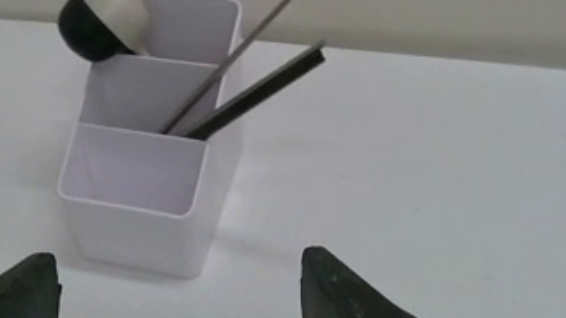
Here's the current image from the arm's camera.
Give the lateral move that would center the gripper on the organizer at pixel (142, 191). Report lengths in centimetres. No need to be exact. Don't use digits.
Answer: four centimetres left
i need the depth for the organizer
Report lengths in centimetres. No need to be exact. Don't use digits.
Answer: fifty centimetres
